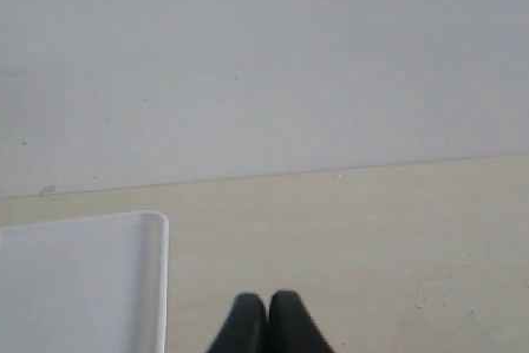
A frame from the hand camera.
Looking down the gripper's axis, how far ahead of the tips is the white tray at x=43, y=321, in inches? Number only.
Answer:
11.8
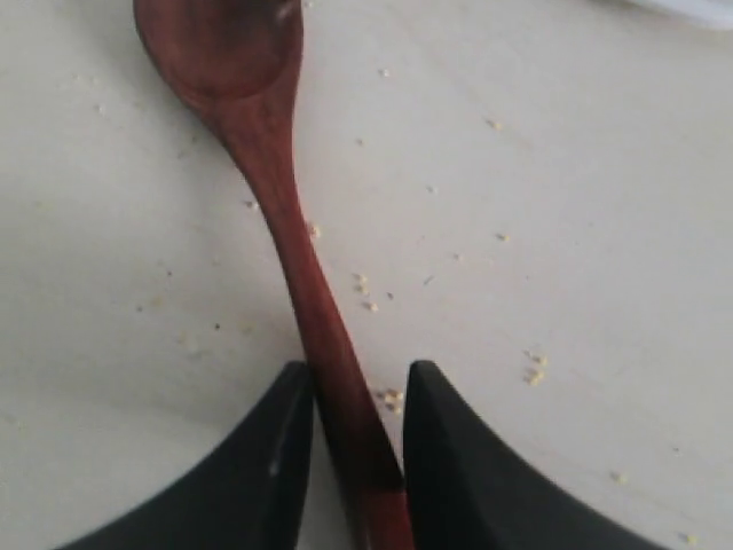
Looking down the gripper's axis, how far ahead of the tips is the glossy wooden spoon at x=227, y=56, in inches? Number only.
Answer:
1.9
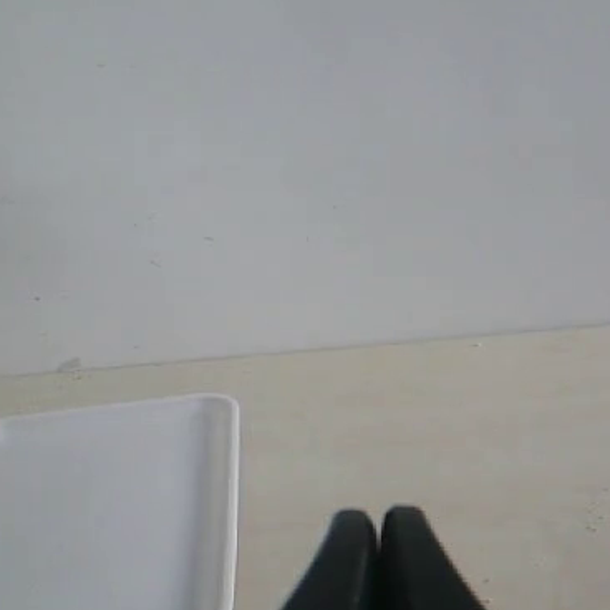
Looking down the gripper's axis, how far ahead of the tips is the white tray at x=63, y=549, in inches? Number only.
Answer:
11.8
